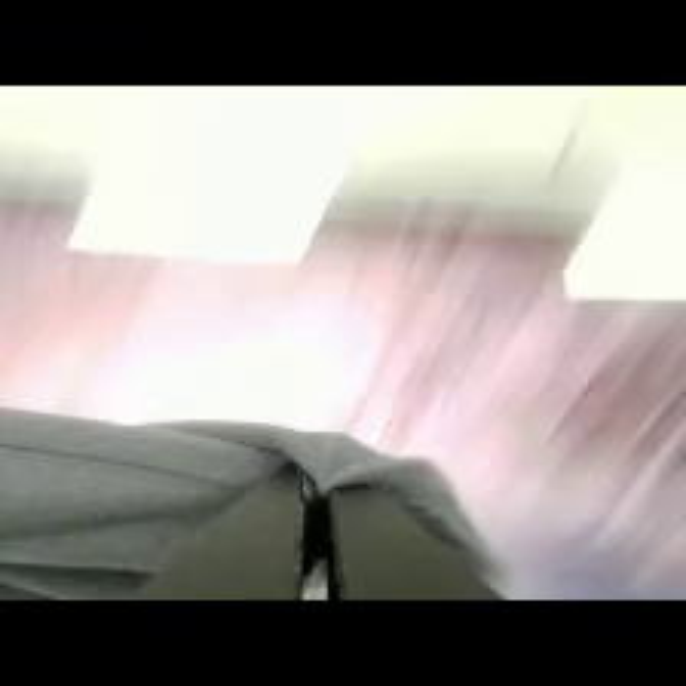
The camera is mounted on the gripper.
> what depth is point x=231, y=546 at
0.116 m.
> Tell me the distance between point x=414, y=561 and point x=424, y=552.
0.005 m.
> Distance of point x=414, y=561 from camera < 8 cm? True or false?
False.
